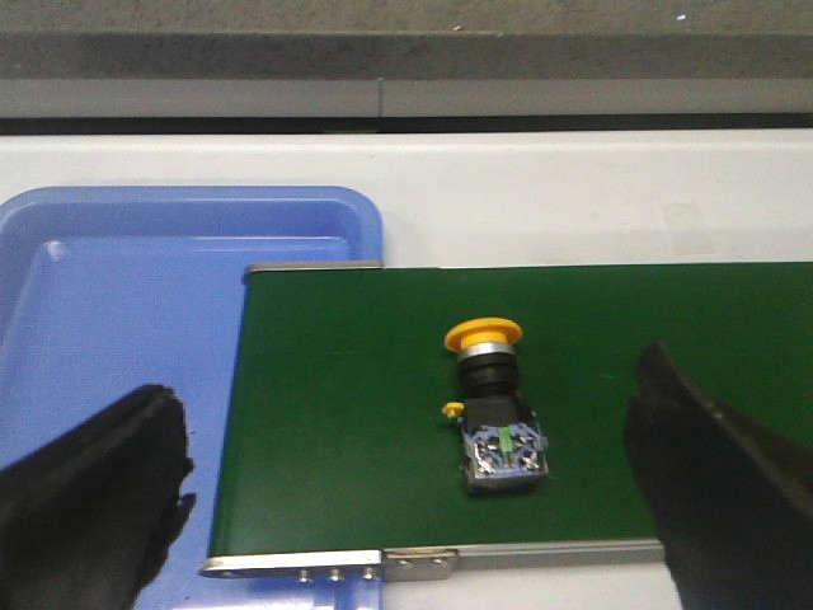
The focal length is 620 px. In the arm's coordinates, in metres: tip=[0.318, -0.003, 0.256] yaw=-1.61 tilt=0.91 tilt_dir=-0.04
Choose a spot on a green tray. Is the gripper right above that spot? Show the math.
Green tray: at (343, 454)
Going straight down, the gripper lands at: (384, 587)
Offset right in the image ~ -0.022 m
Offset up in the image ~ 0.051 m
Image right, in the arm's axes = (cos(yaw), sin(yaw)) = (cos(-1.61), sin(-1.61)) = (-0.039, -0.999)
Image up, in the arm's axes = (-sin(yaw), cos(yaw)) = (0.999, -0.039)
Move = offset right * image right + offset up * image up = -0.022 * (-0.039, -0.999) + 0.051 * (0.999, -0.039) = (0.052, 0.020) m
New position = tip + move = (0.318, -0.003) + (0.052, 0.020) = (0.370, 0.017) m
Length of the move = sqrt(0.052**2 + 0.020**2) = 0.056 m
Lined up (within 0.02 m)? 0.056 >= 0.02, so no
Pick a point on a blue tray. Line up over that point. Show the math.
Blue tray: at (122, 276)
Going straight down, the gripper lands at: (384, 587)
Offset right in the image ~ -0.179 m
Offset up in the image ~ 0.183 m
Image right, in the arm's axes = (cos(yaw), sin(yaw)) = (cos(-1.61), sin(-1.61)) = (-0.039, -0.999)
Image up, in the arm's axes = (-sin(yaw), cos(yaw)) = (0.999, -0.039)
Move = offset right * image right + offset up * image up = -0.179 * (-0.039, -0.999) + 0.183 * (0.999, -0.039) = (0.190, 0.172) m
New position = tip + move = (0.318, -0.003) + (0.190, 0.172) = (0.508, 0.169) m
Length of the move = sqrt(0.190**2 + 0.172**2) = 0.256 m
Lined up before moving (within 0.02 m)? 0.256 >= 0.02, so no
